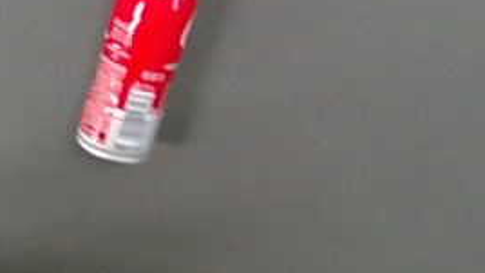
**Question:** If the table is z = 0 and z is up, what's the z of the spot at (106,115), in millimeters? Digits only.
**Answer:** 49

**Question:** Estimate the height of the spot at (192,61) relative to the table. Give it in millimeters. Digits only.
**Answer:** 0

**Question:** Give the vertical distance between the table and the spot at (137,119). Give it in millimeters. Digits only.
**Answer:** 47

